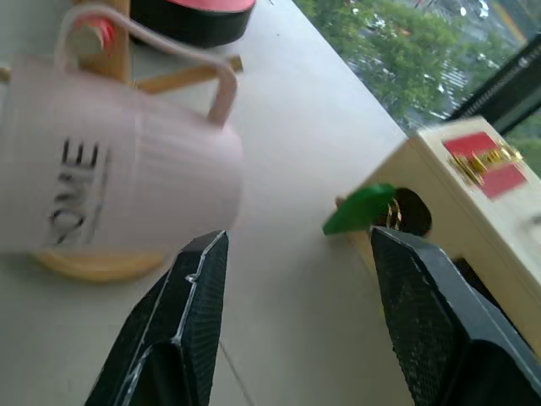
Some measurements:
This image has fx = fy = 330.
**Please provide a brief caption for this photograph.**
Robot gripper above a white tabletop by a window

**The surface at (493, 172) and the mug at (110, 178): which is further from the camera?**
the surface at (493, 172)

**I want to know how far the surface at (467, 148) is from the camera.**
approx. 9.9 inches

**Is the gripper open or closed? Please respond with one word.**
Open

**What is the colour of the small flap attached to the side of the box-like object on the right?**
Green

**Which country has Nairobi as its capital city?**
Kenya

